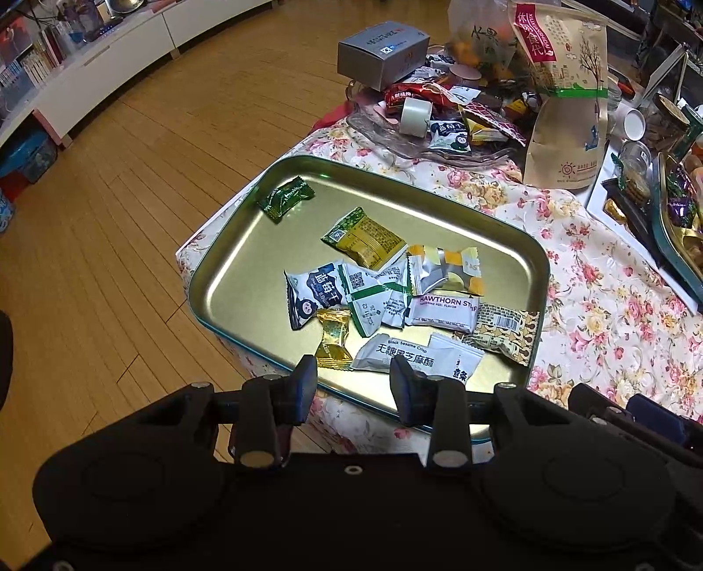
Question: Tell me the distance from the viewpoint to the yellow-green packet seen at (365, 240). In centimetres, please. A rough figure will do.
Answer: roughly 30 centimetres

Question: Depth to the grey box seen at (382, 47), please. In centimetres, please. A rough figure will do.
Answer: roughly 33 centimetres

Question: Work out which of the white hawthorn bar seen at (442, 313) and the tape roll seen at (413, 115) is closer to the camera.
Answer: the white hawthorn bar

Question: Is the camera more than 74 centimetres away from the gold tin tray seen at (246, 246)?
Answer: no

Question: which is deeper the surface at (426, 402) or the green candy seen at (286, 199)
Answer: the green candy seen at (286, 199)

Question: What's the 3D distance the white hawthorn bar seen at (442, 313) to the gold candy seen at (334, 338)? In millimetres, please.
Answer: roughly 91 millimetres

